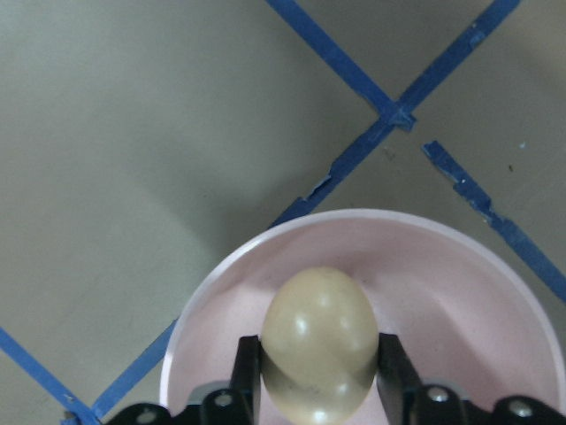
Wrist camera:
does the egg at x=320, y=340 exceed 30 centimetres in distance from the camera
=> No.
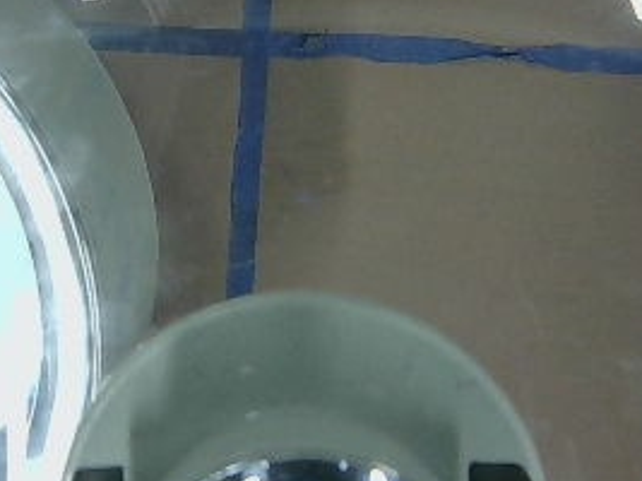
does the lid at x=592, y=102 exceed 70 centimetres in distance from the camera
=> No.
